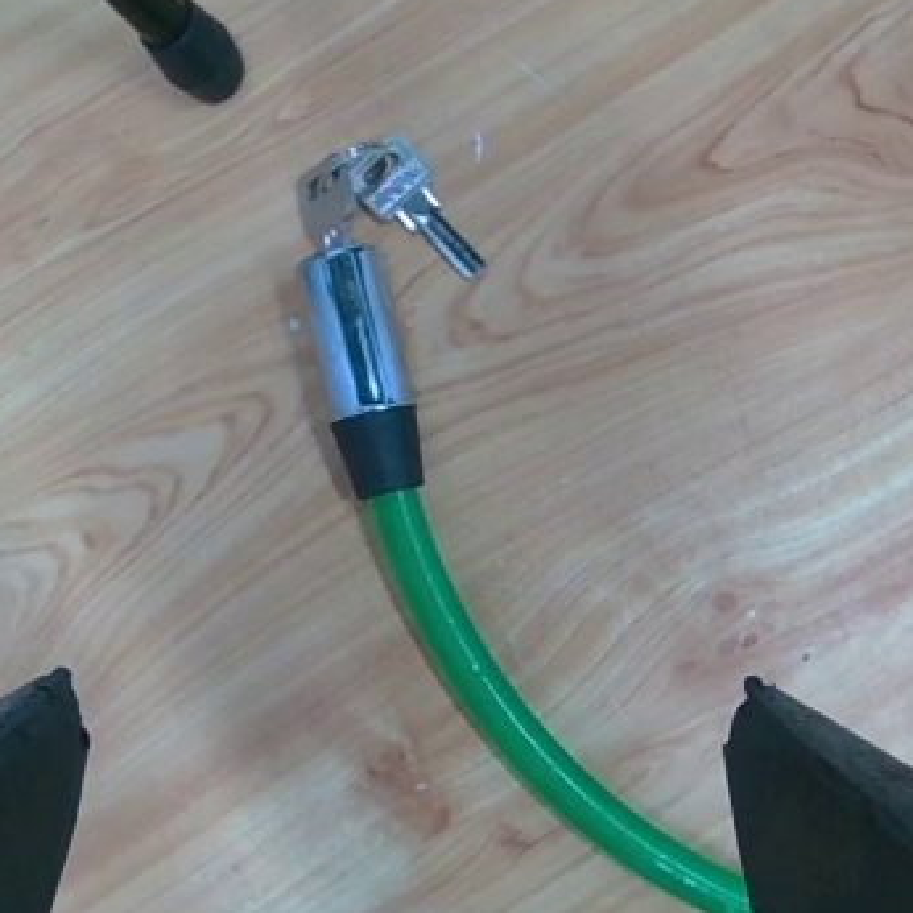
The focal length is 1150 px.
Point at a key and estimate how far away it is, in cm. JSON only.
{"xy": [391, 178], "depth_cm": 28.4}
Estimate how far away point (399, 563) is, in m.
0.276
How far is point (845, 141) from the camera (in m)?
0.283
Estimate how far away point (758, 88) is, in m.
0.284
